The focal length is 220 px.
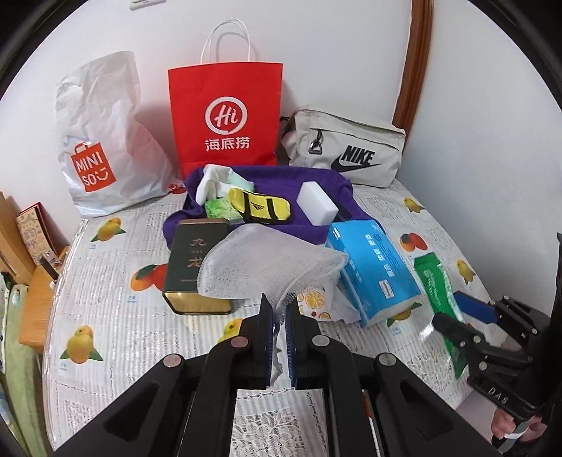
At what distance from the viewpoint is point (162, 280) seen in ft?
0.951

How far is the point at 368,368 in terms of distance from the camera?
0.214ft

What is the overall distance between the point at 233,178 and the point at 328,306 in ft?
0.976

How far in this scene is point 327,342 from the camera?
7.7 centimetres

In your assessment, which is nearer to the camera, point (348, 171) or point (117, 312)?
point (117, 312)

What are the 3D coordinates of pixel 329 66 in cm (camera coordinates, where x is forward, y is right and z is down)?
(44.0, 14.8, -50.0)

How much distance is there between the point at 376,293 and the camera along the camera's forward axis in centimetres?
24.5

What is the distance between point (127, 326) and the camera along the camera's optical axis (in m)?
0.230

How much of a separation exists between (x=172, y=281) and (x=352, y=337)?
23.8 cm

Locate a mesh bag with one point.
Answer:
(267,267)

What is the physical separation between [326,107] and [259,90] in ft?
0.629

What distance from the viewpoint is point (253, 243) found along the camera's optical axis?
15.5 centimetres

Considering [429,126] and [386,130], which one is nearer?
[386,130]

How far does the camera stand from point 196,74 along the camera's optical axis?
29.3 cm

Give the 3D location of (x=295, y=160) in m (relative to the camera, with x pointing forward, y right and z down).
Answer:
(0.514, 0.046, -0.212)

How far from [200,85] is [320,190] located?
315 mm

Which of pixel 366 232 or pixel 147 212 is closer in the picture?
pixel 366 232

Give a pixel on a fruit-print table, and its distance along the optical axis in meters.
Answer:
[105, 316], 0.230 meters

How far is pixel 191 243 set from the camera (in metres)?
0.263
